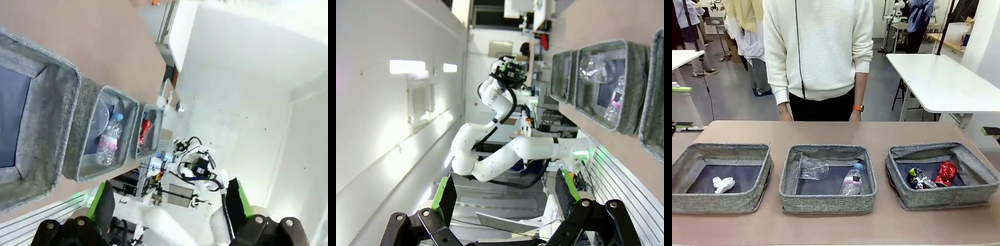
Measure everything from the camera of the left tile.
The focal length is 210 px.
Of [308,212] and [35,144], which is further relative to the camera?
[308,212]

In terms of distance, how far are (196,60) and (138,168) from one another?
2521 millimetres

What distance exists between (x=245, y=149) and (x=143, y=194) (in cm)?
227.7

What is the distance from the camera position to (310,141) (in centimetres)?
261.0

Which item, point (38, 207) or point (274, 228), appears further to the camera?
point (38, 207)

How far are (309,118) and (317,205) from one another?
1.456 m

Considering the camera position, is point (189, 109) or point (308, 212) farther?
point (189, 109)

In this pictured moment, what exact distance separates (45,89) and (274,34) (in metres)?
2.438

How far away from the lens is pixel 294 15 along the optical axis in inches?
57.72

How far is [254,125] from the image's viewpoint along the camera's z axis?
3612 millimetres

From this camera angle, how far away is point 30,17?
26.0 cm

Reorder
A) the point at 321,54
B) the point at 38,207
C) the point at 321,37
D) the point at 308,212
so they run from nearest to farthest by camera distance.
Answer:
the point at 38,207 < the point at 321,37 < the point at 321,54 < the point at 308,212

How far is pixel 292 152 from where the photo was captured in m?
3.117

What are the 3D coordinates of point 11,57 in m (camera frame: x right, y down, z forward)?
(-0.228, -0.102, 0.242)

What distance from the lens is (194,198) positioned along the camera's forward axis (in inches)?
97.91

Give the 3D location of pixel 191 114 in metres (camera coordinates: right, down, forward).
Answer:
(0.513, -0.168, 3.887)

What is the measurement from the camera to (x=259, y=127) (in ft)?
11.774

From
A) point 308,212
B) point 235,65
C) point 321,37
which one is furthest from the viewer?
point 235,65

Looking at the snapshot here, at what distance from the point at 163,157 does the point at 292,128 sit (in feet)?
8.064

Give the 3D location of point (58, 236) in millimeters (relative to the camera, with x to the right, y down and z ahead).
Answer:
(-53, 57, 84)

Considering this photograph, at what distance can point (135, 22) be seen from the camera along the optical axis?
639 mm

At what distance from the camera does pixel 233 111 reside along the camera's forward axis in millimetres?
3719

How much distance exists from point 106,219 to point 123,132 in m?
0.563
